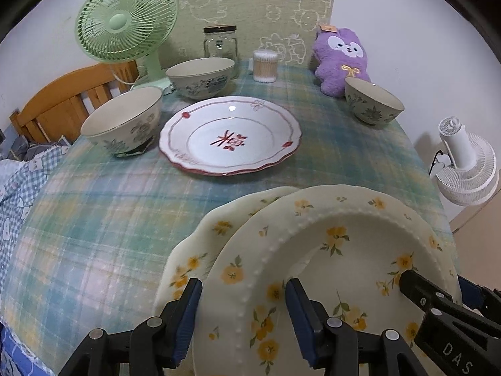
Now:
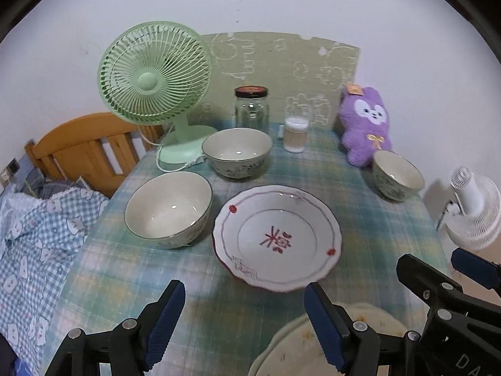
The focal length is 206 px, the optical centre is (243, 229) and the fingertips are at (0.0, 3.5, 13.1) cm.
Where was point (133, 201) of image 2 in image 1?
[92, 117]
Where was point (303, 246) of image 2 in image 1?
[258, 144]
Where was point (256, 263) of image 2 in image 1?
[201, 156]
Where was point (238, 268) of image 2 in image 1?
[178, 156]
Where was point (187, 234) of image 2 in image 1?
[130, 128]
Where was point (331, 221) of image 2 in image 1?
[290, 121]
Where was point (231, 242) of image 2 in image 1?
[179, 141]
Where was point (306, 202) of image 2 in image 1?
[264, 108]
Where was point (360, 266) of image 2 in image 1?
[328, 171]
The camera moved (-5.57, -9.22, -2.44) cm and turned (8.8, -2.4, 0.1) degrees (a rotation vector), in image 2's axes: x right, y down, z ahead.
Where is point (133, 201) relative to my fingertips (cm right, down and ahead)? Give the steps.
Same point in image 1: (92, 117)
Lens distortion: too large to triangulate
Depth by eye ~ 26.6 cm
Right of the camera ~ -15.8 cm
Down from the camera ~ -4.0 cm
Offset = (right, down, depth) - fingertips = (-15.8, -4.0, 26.6) - (0.0, 3.5, 13.1) = (-15.8, -7.5, 13.5) cm
If I closed now, would that point be between the fingertips? no
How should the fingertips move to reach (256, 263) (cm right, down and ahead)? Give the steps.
Same point in image 1: (201, 156)
Lens distortion: small
With the camera's turn undone = (201, 156) rotated by (-8.8, 2.4, -0.1) degrees = (211, 190)
Disparity in y = 190 - 263 = -73 px
Pixels from centre = 190 - 229 = -39 px
Depth = (focal length * move down - pixels from centre * move ahead) / disparity = (206 * (-9.22) - (-39) * (-2.44)) / (-73) = (-1899.32 - 95.16) / (-73) = -1994.48 / (-73) = 27.3 cm
Right of the camera = (x - centre x) * depth / focal length = (256 - 243) * 27.3 / 206 = 1.7 cm
Down from the camera = (y - centre y) * depth / focal length = (263 - 229) * 27.3 / 206 = 4.5 cm
Offset = (right, down, depth) - fingertips = (1.7, 4.5, 27.3) - (0.0, 3.5, 13.1) = (1.7, 1.0, 14.2) cm
If I closed now, would that point be between the fingertips? no
